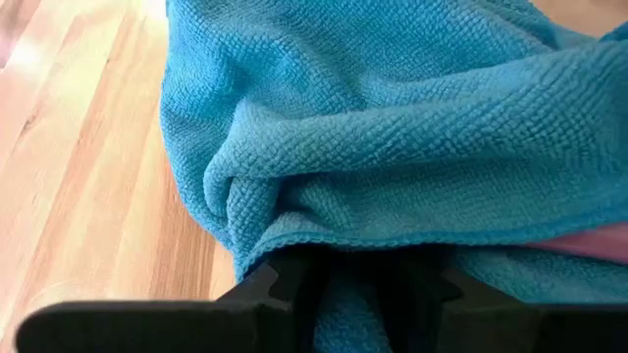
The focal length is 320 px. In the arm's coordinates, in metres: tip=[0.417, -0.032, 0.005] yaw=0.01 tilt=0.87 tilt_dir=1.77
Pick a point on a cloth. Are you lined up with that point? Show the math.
Cloth: at (383, 124)
Going straight down, the gripper lands at: (346, 235)
Offset right in the picture ≈ 0.016 m
Offset up in the picture ≈ 0.018 m
Picture right, in the arm's axes = (cos(yaw), sin(yaw)) = (cos(0.01), sin(0.01)) = (1.000, 0.010)
Picture up, in the arm's axes = (-sin(yaw), cos(yaw)) = (-0.010, 1.000)
Move = offset right × picture right + offset up × picture up = 0.016 × (1.000, 0.010) + 0.018 × (-0.010, 1.000) = (0.016, 0.018) m
Target = tip + move = (0.417, -0.032) + (0.016, 0.018) = (0.433, -0.014) m
Distance to move = √(0.016² + 0.018²) = 0.024 m
Lined up (within 0.02 m)? 0.024 ≥ 0.02, so no
